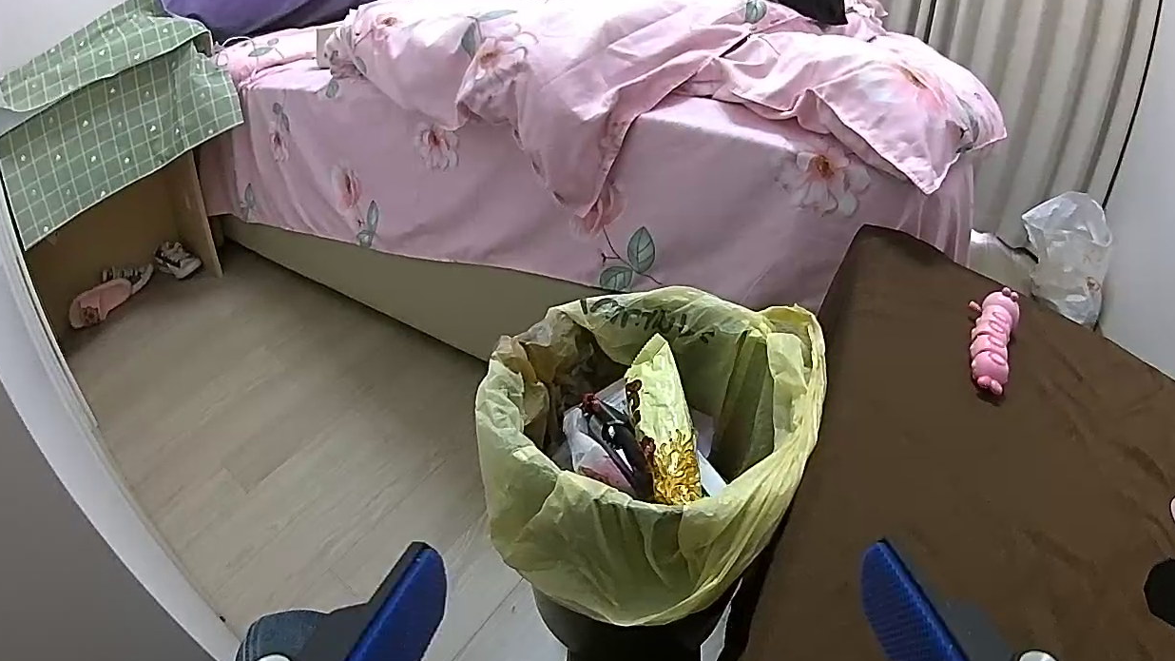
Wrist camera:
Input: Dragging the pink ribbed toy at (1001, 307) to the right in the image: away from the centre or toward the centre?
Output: away from the centre
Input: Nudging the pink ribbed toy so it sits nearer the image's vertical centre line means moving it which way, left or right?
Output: left
